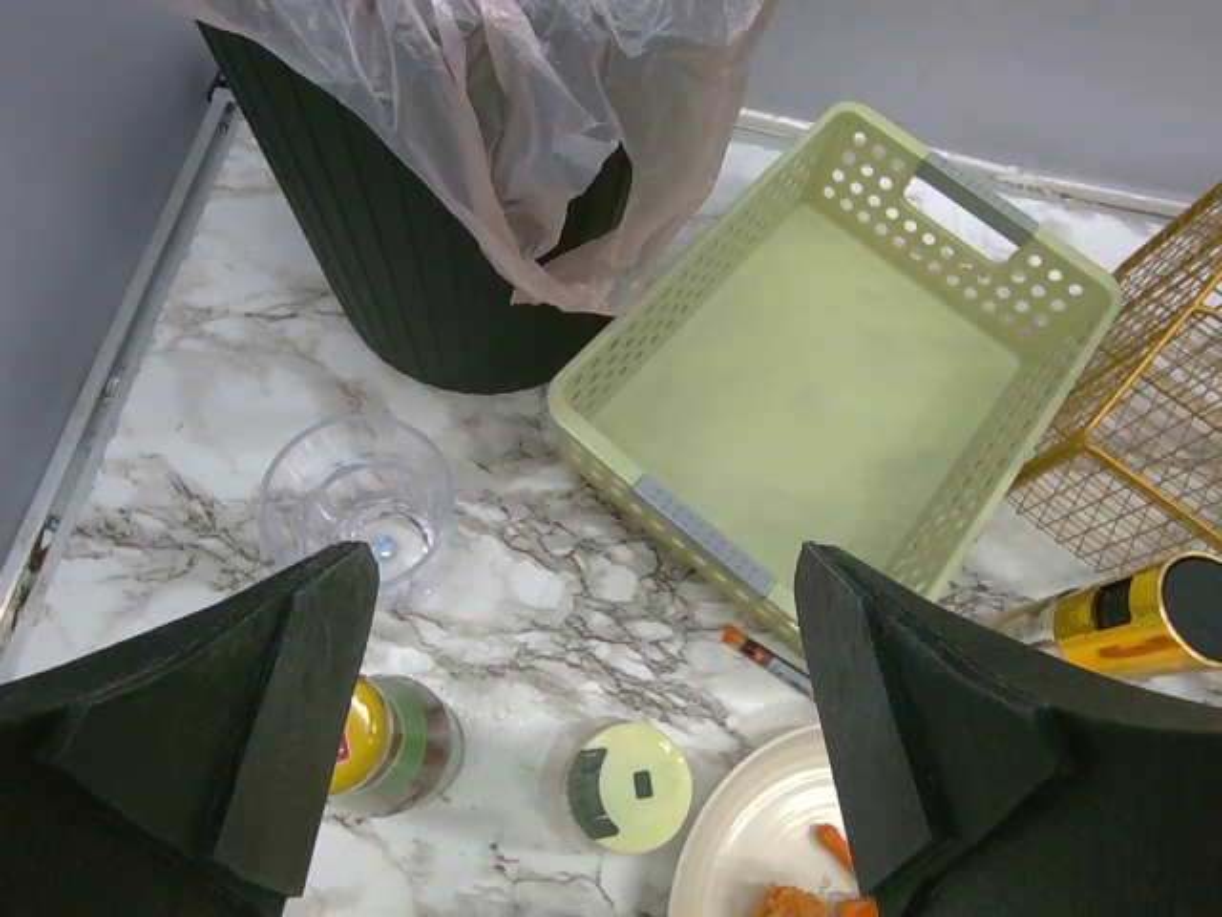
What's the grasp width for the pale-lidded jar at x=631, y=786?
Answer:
~48 mm
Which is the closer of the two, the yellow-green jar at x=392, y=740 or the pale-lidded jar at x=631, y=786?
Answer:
the yellow-green jar
